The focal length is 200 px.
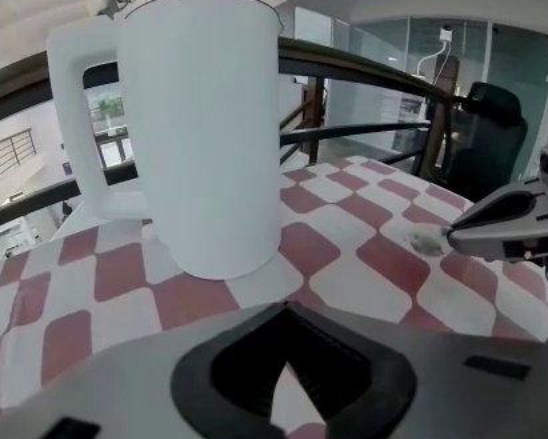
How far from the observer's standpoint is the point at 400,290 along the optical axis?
0.186 meters

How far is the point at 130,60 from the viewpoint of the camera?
3.62 inches

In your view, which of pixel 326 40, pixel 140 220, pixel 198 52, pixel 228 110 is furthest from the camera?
pixel 326 40

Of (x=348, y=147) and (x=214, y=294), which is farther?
(x=348, y=147)

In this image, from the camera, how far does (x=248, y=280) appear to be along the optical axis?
0.204 metres

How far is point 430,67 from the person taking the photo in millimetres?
2074

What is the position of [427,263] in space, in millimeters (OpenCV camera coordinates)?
(187, 58, 210)

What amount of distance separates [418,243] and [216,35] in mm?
248

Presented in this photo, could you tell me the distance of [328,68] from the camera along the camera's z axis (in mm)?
427

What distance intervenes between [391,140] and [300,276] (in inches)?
158.43

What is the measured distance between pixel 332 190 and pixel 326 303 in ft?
0.764

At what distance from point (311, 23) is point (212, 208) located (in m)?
4.359

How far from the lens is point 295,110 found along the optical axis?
6.866 feet

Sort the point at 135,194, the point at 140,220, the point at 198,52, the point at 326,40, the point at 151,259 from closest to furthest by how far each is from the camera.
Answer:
the point at 198,52
the point at 135,194
the point at 151,259
the point at 140,220
the point at 326,40

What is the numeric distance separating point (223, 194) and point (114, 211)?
0.361 ft

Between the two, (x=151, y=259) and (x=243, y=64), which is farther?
(x=151, y=259)

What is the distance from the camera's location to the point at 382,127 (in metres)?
0.715

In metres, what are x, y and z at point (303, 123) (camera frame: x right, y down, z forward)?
(0.351, -1.152, 2.235)

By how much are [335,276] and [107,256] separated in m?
0.280

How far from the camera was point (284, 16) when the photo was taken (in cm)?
214.7

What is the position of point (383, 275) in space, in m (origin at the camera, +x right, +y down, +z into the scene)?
(0.119, 0.063, 0.203)

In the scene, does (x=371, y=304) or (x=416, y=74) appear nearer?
(x=371, y=304)

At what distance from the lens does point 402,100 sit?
282.0cm
